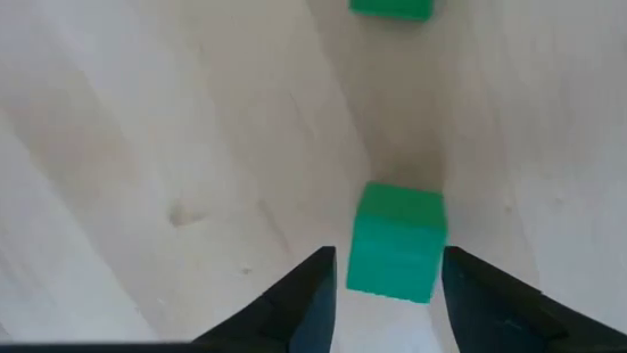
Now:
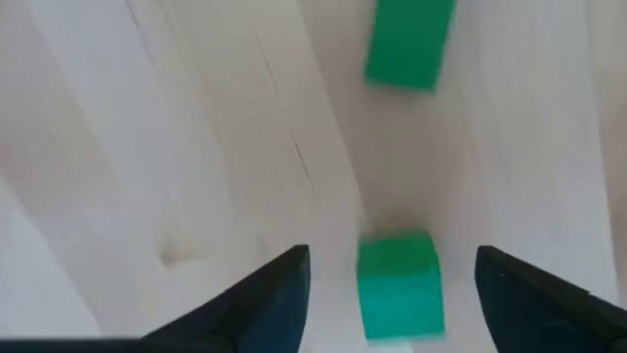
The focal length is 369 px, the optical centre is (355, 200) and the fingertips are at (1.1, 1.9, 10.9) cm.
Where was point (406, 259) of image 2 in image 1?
[410, 212]
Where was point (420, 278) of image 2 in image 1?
[422, 234]
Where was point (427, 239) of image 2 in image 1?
[437, 200]
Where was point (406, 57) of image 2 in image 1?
out of view
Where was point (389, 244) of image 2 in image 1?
[392, 194]
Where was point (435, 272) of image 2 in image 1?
[439, 233]
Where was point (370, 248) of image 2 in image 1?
[371, 195]
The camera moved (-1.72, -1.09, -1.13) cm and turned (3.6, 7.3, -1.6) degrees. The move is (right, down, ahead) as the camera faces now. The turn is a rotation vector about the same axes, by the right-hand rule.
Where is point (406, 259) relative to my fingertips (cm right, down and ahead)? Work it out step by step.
In image 1: (410, 212)
Lens distortion: small
With the camera's turn undone = (410, 212) rotated by (-3.6, -7.3, 1.6) degrees = (362, 236)
Parallax in x = 362 - 406 = -44 px
Pixels from centre = 362 - 355 = 7 px
Depth = (focal length * move right - pixels from centre * move ahead) / parallax = (369 * (-1.72) - 7 * (-1.13)) / (-44) = (-634.68 - (-7.91)) / (-44) = -626.77 / (-44) = 14.2 cm
Right of the camera = (x - centre x) * depth / focal length = (406 - 355) * 14.2 / 369 = 2.0 cm
Down from the camera = (y - centre y) * depth / focal length = (259 - 200) * 14.2 / 369 = 2.3 cm
Offset = (right, down, depth) - fingertips = (2.0, 2.3, 14.2) - (1.1, 1.9, 10.9) = (0.9, 0.4, 3.3) cm
Between the fingers? no
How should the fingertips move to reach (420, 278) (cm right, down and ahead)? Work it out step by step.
In image 1: (422, 234)
Lens distortion: small
With the camera's turn undone = (422, 234) rotated by (-3.6, -7.3, 1.6) degrees = (373, 258)
Parallax in x = 373 - 420 = -47 px
Pixels from centre = 373 - 355 = 18 px
Depth = (focal length * move right - pixels from centre * move ahead) / parallax = (369 * (-1.72) - 18 * (-1.13)) / (-47) = (-634.68 - (-20.34)) / (-47) = -614.34 / (-47) = 13.1 cm
Right of the camera = (x - centre x) * depth / focal length = (420 - 355) * 13.1 / 369 = 2.3 cm
Down from the camera = (y - centre y) * depth / focal length = (278 - 200) * 13.1 / 369 = 2.8 cm
Offset = (right, down, depth) - fingertips = (2.3, 2.8, 13.1) - (1.1, 1.9, 10.9) = (1.2, 0.9, 2.2) cm
Between the fingers? no
